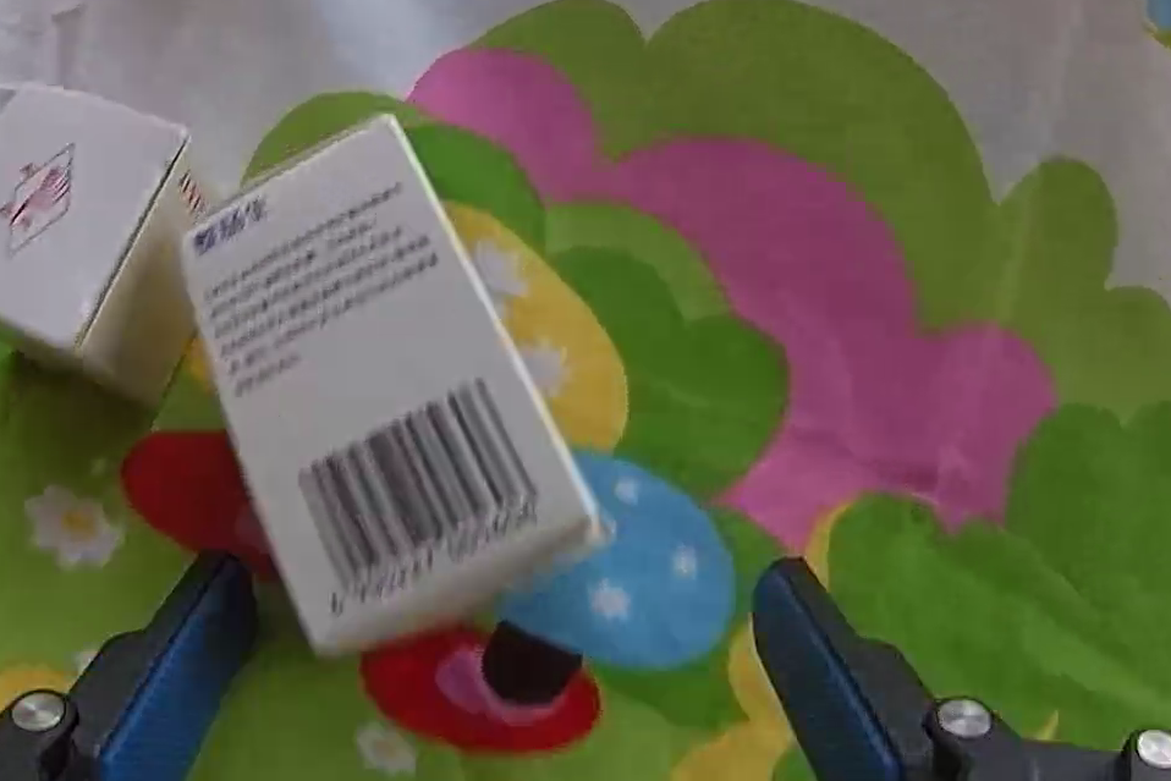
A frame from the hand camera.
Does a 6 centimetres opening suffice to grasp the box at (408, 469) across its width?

Yes.

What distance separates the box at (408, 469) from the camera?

Depth: 0.090 metres.

